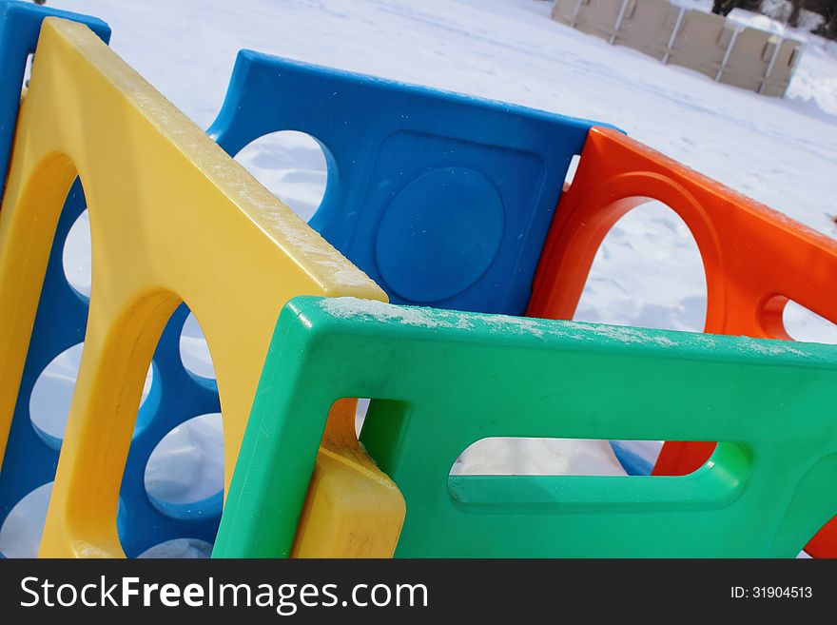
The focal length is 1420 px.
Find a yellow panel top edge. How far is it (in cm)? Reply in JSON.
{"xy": [219, 166], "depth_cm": 158.0}
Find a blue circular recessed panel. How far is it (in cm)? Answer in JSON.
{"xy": [439, 234], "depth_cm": 260.7}
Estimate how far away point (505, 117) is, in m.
2.56
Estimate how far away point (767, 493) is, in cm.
164.5
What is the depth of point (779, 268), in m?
2.27
